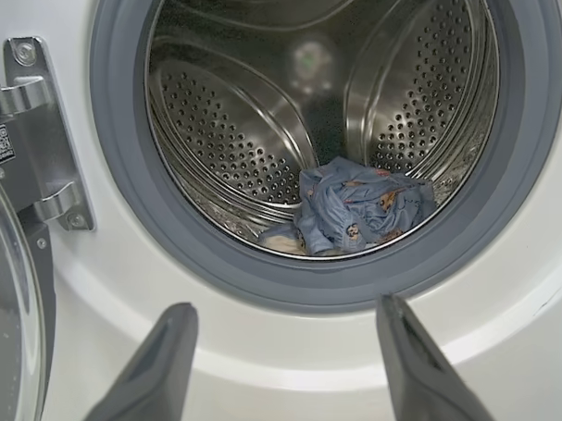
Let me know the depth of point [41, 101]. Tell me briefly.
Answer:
Depth: 12.6 in.
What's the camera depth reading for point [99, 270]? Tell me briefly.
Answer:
15.6 in from the camera.
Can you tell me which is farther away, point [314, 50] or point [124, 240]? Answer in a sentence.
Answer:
My answer is point [314, 50].
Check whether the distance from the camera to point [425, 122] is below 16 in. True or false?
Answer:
false
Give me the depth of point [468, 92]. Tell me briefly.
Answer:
About 26.6 in from the camera.
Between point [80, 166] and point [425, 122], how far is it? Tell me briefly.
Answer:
Somewhere around 20.7 in.
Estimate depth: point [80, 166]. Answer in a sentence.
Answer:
I'd say 13.9 in.
